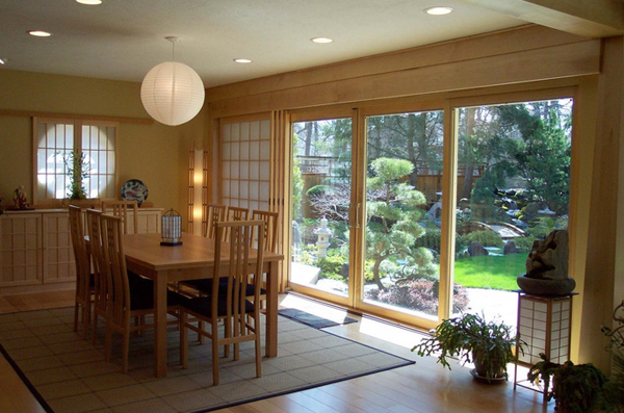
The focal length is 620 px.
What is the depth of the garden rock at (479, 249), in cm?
476.6
